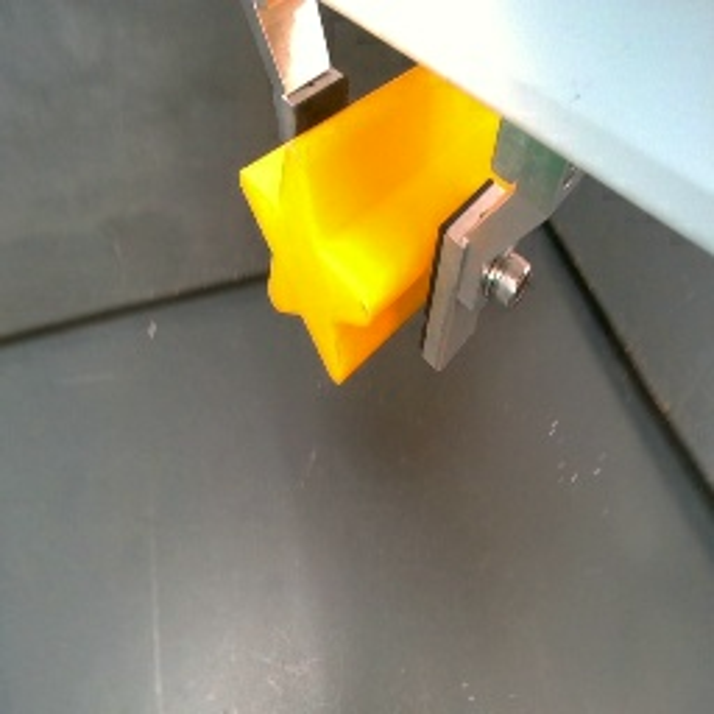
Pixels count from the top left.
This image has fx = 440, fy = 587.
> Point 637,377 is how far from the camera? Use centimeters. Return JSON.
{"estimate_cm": 23.1}
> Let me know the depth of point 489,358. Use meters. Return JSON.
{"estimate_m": 0.239}
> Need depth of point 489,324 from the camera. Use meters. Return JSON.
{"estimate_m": 0.249}
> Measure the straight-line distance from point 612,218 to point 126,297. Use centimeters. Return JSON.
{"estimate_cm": 27.8}
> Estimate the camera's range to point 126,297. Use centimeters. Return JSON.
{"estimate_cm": 23.8}
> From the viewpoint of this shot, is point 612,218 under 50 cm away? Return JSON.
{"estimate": true}
